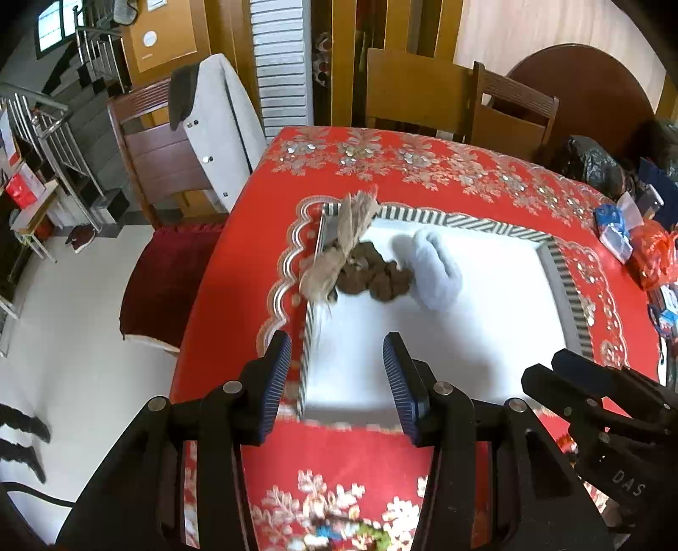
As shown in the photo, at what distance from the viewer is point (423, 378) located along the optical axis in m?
0.084

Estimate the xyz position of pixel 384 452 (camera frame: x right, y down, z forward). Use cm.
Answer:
(4.2, 15.0, 18.4)

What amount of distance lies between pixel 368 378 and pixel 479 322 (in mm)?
135

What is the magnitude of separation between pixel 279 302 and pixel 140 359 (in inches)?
43.89

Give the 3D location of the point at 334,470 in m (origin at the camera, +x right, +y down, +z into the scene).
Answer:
(-0.001, 0.162, 0.176)

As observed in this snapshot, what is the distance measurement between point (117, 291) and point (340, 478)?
5.111ft

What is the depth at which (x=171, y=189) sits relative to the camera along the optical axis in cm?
69.4

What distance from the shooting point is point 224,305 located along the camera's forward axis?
10.16 inches

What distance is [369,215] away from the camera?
23.7 centimetres

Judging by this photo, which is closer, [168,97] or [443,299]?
[443,299]

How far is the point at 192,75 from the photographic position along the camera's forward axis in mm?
458

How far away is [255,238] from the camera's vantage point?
30.8cm

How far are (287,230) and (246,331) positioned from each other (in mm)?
134

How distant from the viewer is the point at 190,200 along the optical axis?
3.712ft

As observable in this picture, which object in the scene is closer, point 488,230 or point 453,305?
point 453,305

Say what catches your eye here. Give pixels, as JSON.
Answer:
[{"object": "hair ties", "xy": [373, 276]}]

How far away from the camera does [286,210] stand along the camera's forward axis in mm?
335

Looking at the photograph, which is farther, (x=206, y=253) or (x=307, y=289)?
(x=206, y=253)
